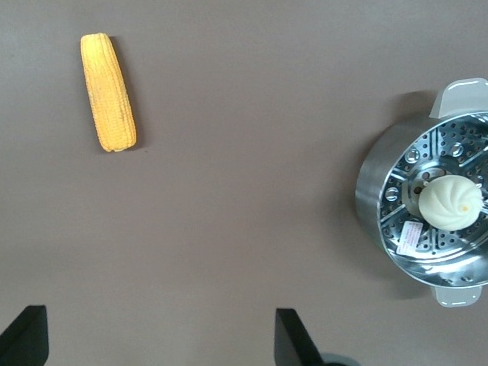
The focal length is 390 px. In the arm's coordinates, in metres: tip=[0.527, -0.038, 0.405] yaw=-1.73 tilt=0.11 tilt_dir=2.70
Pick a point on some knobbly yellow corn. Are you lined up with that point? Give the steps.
Knobbly yellow corn: pixel (111, 109)
Where the gripper would land: (188, 156)
Error right in the picture ≈ -0.098 m
Error up in the picture ≈ 0.069 m
Picture right, in the arm's axes = (cos(yaw), sin(yaw)) = (cos(-1.73), sin(-1.73)) = (-0.159, -0.987)
Picture up, in the arm's axes = (-sin(yaw), cos(yaw)) = (0.987, -0.159)
Move = error right · picture right + error up · picture up = -0.098 · (-0.159, -0.987) + 0.069 · (0.987, -0.159) = (0.084, 0.086) m
Goal = tip + move = (0.527, -0.038) + (0.084, 0.086) = (0.611, 0.048) m
Length of the move = √(0.084² + 0.086²) = 0.120 m
Lined up (within 0.02 m)? 0.120 ≥ 0.02, so no
